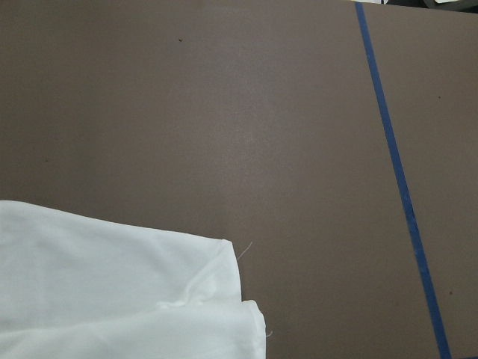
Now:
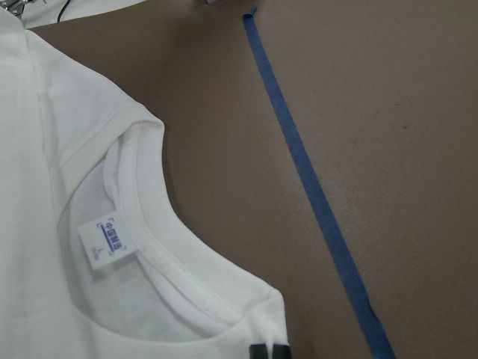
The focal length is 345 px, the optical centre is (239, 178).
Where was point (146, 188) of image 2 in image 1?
out of view
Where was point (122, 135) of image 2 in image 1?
out of view
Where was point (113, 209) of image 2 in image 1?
out of view
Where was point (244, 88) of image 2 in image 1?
out of view
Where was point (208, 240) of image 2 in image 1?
out of view
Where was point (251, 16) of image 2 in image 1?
out of view
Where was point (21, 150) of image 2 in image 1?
out of view
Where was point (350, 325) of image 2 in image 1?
out of view
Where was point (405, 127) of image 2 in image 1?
[47, 160]
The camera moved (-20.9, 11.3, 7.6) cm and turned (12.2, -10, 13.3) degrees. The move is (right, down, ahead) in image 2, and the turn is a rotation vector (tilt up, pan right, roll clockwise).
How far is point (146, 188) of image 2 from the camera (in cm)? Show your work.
Match in image 1: out of view, so can't triangulate
Estimated depth ≈ 21.6 cm
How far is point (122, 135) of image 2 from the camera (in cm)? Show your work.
Match in image 1: out of view, so can't triangulate
Estimated depth ≈ 24.1 cm
